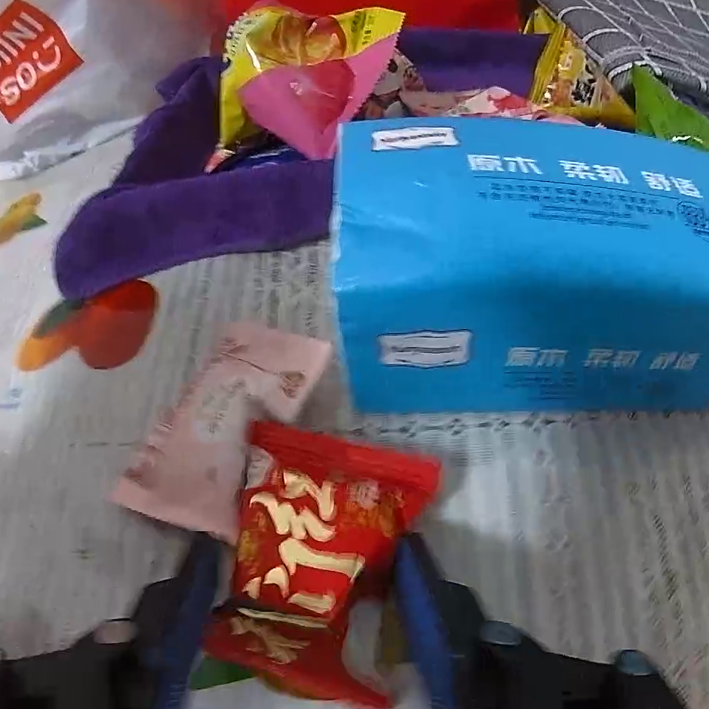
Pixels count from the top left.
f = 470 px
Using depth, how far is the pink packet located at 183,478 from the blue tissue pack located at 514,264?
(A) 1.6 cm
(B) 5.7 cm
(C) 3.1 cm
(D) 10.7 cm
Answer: (D) 10.7 cm
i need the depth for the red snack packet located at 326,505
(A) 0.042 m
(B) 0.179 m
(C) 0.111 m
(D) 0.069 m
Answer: (C) 0.111 m
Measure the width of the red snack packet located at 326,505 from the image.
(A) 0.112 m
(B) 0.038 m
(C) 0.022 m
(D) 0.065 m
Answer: (B) 0.038 m
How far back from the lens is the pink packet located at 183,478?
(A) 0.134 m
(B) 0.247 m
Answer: (A) 0.134 m
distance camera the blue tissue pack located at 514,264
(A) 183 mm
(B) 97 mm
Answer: (B) 97 mm
